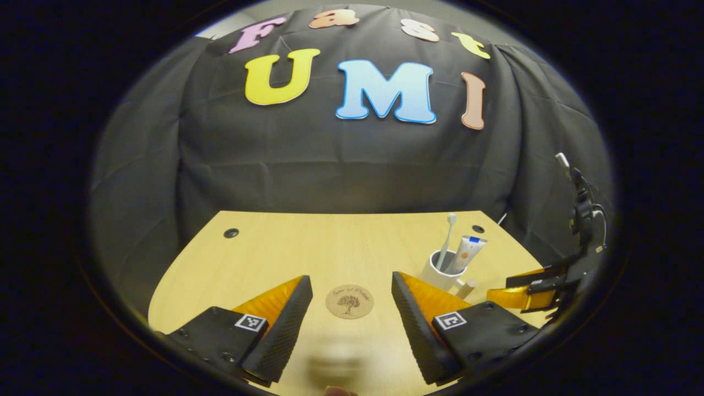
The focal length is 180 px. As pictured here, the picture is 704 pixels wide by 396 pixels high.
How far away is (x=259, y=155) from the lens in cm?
65.1

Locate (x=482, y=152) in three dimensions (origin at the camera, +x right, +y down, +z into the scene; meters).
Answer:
(0.643, -0.274, 0.662)

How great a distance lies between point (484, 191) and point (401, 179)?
1.701ft

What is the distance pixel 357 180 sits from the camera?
29.02 inches

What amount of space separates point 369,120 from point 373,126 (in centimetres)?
3.1

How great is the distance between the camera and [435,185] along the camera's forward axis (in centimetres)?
75.3

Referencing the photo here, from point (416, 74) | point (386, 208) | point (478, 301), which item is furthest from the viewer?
point (386, 208)

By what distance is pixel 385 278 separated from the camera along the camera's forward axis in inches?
14.90

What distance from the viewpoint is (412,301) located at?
0.090 meters

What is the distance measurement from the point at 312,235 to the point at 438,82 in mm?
848

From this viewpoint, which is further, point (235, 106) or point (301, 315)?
point (235, 106)

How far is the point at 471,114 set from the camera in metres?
0.583

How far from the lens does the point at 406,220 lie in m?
0.628

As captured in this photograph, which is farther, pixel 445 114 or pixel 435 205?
pixel 435 205

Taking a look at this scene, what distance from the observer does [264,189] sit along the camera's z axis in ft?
2.386

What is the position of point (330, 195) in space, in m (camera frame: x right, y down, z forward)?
(-0.091, -0.027, 0.768)

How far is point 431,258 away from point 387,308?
0.152m

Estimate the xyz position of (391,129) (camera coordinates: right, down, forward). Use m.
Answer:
(0.157, -0.321, 0.632)

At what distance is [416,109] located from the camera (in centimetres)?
59.2

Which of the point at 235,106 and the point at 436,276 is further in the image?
the point at 235,106

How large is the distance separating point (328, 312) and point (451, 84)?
0.989m

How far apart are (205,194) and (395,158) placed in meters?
0.978

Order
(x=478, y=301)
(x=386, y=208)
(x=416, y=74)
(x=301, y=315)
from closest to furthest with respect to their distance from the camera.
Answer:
(x=301, y=315), (x=478, y=301), (x=416, y=74), (x=386, y=208)
